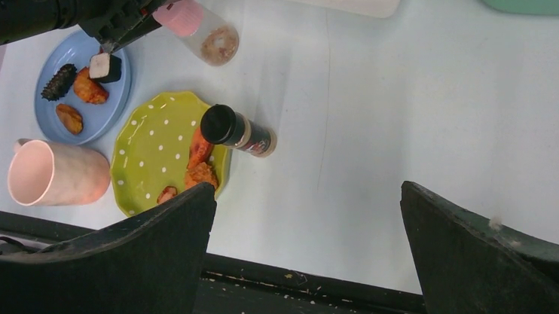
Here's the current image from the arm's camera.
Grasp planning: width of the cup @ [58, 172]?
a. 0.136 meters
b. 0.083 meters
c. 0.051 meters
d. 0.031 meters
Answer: b.
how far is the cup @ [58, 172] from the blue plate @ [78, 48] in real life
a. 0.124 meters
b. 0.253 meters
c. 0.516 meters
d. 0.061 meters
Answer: b.
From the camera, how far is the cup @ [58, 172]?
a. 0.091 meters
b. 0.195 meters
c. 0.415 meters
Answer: c.
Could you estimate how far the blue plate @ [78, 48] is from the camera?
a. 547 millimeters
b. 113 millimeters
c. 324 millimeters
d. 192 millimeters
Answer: a.
